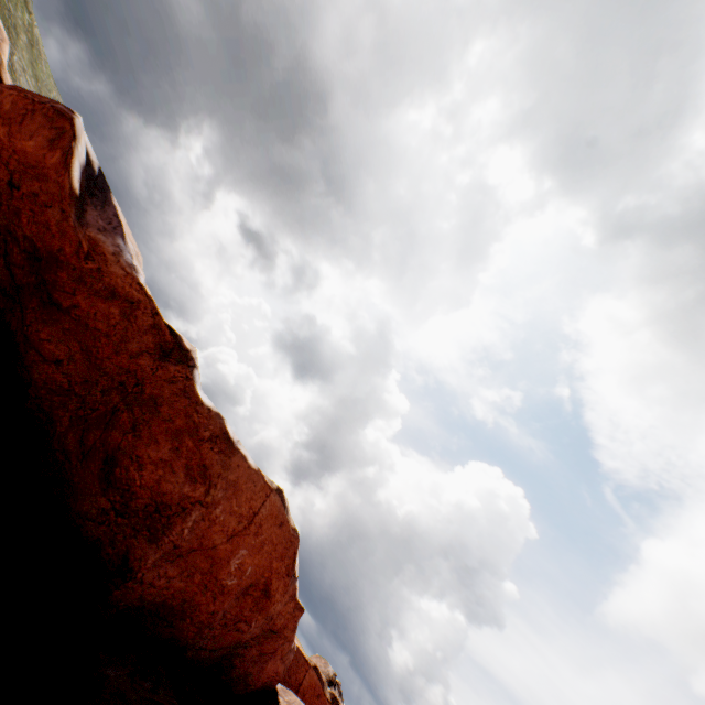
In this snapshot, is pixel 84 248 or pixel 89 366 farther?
pixel 89 366

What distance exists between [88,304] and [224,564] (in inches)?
542

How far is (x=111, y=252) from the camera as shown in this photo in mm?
14711

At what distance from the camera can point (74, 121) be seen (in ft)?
46.6

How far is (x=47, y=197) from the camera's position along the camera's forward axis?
13867 millimetres

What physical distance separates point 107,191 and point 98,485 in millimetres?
12988

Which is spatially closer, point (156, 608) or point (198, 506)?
point (198, 506)

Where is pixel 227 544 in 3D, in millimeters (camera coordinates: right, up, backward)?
(-6196, -9526, -17469)

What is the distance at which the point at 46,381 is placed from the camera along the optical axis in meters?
14.9

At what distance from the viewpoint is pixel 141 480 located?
1507 cm

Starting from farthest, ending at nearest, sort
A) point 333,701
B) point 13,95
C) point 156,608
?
point 333,701
point 156,608
point 13,95

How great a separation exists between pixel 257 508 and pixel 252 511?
0.83 ft

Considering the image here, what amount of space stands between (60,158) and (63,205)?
6.12 ft

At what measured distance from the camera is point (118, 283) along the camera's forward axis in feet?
48.1

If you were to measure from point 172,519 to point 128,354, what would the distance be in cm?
750

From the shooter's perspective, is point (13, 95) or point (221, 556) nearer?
point (13, 95)

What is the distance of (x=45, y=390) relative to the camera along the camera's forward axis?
49.0 feet

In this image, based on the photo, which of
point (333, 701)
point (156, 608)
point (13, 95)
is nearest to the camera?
point (13, 95)

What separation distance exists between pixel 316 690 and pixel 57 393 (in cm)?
4093

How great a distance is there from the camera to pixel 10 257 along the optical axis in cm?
1427

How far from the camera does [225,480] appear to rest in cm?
1612

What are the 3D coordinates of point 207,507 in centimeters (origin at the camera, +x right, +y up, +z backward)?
(-663, -708, -1612)

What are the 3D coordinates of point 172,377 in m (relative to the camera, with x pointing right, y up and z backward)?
(-7.96, -1.10, -15.59)
